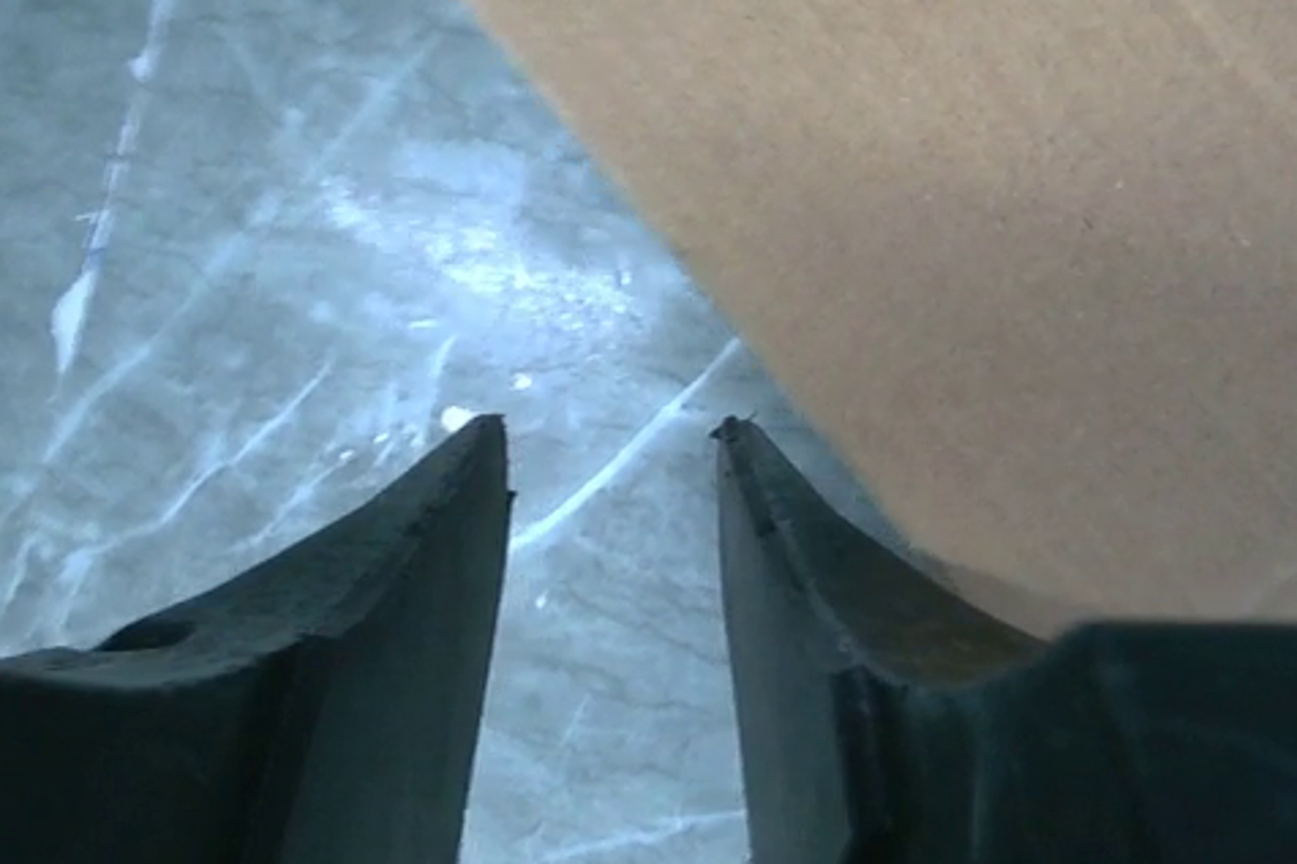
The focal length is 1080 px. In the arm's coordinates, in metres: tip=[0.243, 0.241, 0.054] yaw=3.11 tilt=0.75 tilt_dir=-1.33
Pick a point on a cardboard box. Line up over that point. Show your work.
Cardboard box: at (1023, 20)
Where the gripper would land: (683, 375)
Offset right in the image ≈ 0.055 m
Offset up in the image ≈ 0.061 m
Image right, in the arm's axes = (cos(yaw), sin(yaw)) = (cos(3.11), sin(3.11)) = (-1.000, 0.032)
Image up, in the arm's axes = (-sin(yaw), cos(yaw)) = (-0.032, -1.000)
Move = offset right * image right + offset up * image up = 0.055 * (-1.000, 0.032) + 0.061 * (-0.032, -1.000) = (-0.057, -0.059) m
New position = tip + move = (0.243, 0.241) + (-0.057, -0.059) = (0.186, 0.182) m
Distance to move = sqrt((-0.057)^2 + (-0.059)^2) = 0.082 m
Already lined up (within 0.02 m)? 0.082 >= 0.02, so no
